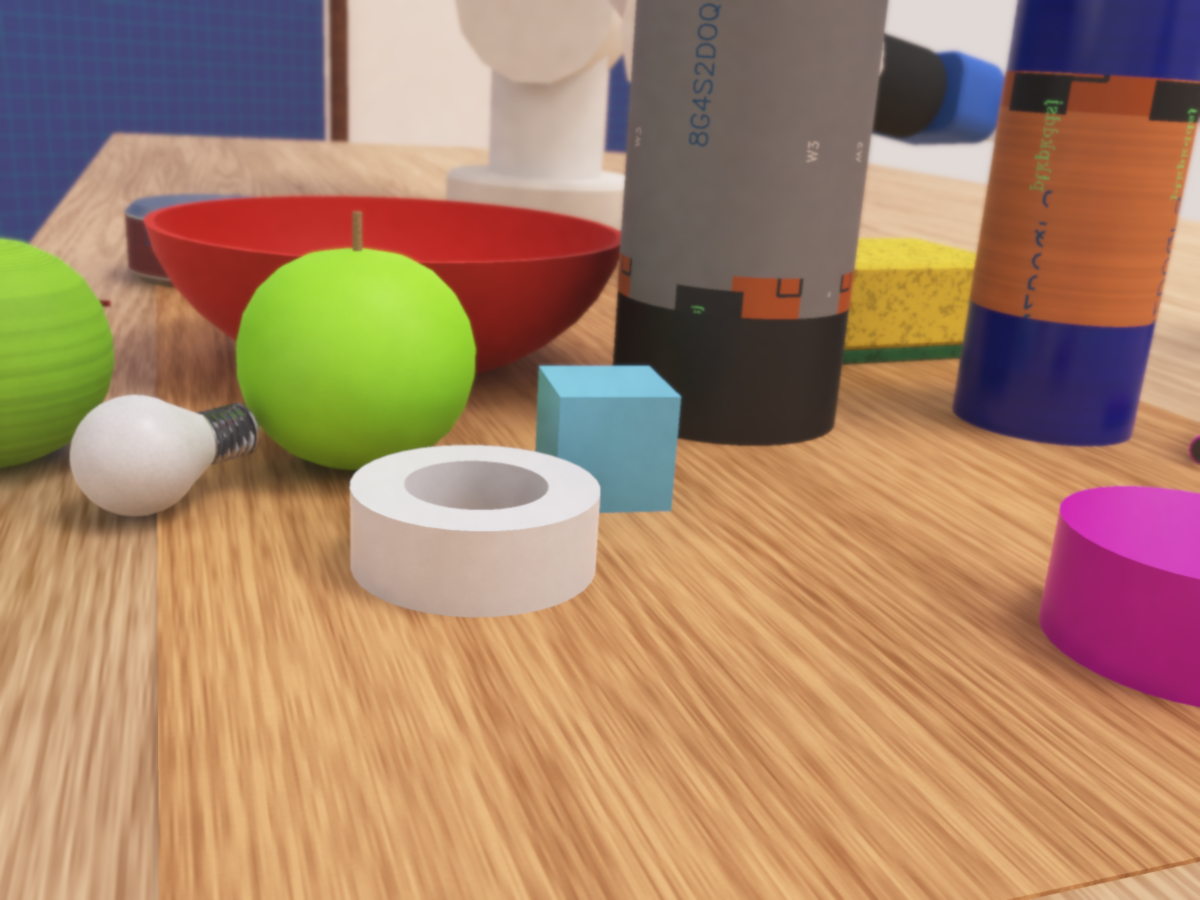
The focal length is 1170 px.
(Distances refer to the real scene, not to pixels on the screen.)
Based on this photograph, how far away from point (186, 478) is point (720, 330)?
0.522 feet

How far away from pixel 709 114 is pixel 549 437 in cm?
10.7

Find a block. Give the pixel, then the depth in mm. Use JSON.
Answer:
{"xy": [612, 431], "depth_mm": 293}

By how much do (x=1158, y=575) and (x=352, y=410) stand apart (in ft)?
0.602

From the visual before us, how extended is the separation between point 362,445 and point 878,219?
78.9cm

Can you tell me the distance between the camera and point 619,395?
29.2 centimetres

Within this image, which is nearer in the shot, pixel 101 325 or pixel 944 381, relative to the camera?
pixel 101 325

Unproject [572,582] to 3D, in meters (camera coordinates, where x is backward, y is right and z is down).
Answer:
(-0.249, -0.006, 0.028)

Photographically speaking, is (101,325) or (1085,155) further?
(1085,155)

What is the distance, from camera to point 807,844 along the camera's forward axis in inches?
6.88

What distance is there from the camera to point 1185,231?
1.059 meters

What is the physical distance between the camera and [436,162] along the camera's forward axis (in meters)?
1.279

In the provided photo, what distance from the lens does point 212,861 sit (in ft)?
0.535

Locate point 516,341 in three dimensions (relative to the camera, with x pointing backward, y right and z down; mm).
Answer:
(-388, -28, -36)

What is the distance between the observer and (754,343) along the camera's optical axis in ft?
1.152

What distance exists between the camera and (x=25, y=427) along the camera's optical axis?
0.946 feet

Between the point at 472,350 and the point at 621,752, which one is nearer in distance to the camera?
the point at 621,752

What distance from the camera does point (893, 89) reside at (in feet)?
2.137
